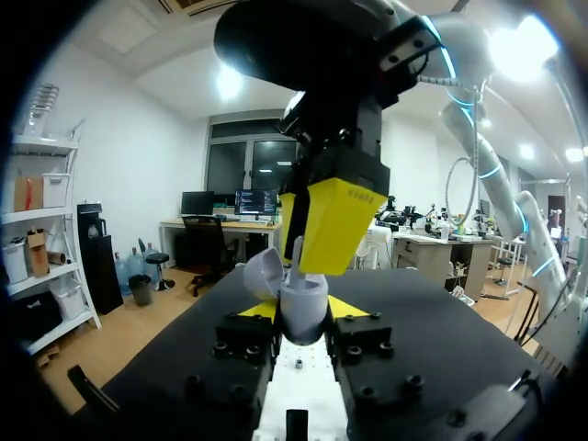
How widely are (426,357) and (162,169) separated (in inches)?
118.50

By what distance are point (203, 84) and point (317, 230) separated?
106.36 inches

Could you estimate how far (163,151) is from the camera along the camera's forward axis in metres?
2.04

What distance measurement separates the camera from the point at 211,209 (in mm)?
2476

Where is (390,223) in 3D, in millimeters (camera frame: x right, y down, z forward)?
(858, -10, 1749)

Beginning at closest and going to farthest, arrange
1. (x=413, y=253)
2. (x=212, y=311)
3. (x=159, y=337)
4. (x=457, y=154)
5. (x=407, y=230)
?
(x=159, y=337) < (x=212, y=311) < (x=413, y=253) < (x=407, y=230) < (x=457, y=154)

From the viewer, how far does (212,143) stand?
294.5cm

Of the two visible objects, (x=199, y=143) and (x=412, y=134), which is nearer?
(x=412, y=134)

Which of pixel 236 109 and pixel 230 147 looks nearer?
pixel 236 109

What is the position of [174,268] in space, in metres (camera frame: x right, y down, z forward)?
(-1.907, 0.652, 2.358)

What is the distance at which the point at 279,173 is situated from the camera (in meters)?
2.93

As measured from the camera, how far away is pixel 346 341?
0.231ft

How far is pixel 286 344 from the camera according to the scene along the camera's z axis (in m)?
0.27

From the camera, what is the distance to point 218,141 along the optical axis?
9.623 ft

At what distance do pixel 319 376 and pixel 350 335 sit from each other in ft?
0.66

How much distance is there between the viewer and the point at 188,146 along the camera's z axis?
2.59 meters

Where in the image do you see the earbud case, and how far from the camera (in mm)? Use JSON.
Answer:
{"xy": [303, 301], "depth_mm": 84}

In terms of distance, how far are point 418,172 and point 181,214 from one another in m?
3.55
